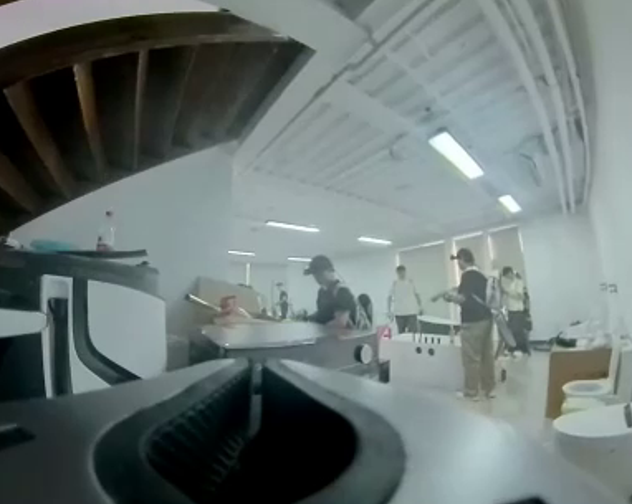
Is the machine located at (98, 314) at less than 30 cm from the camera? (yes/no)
No.

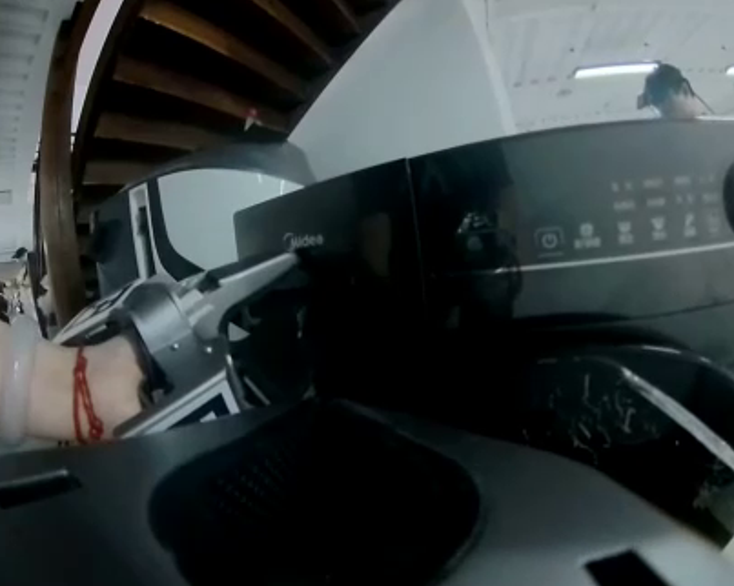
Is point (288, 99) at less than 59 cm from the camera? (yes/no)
No.

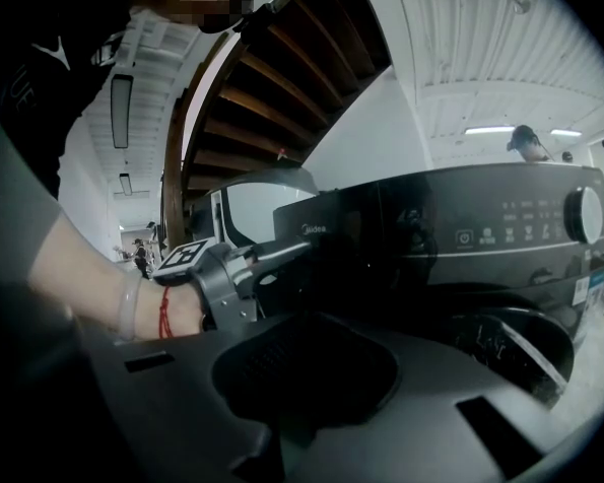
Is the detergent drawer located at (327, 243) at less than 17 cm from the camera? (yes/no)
No.

